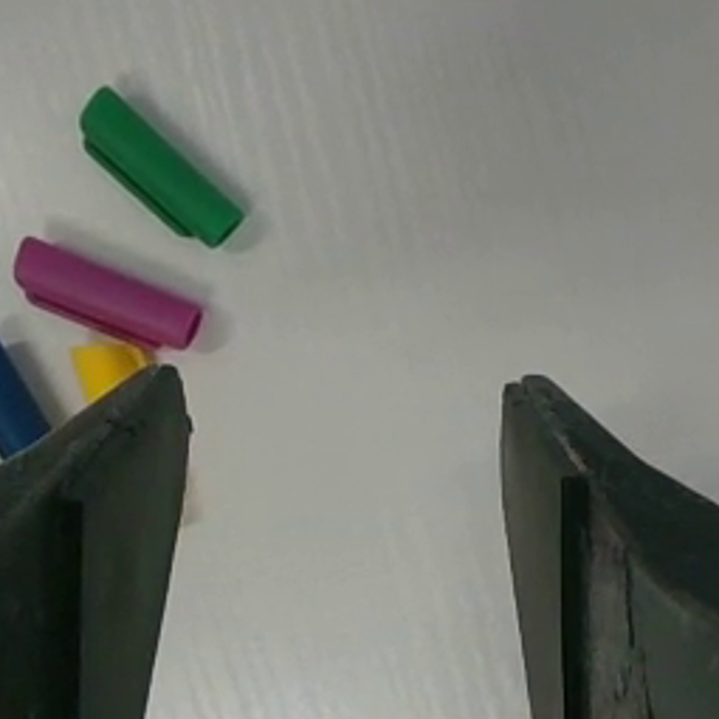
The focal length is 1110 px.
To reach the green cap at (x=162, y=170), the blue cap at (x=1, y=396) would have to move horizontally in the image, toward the right.
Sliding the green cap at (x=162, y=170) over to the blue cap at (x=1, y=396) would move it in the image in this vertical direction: down.
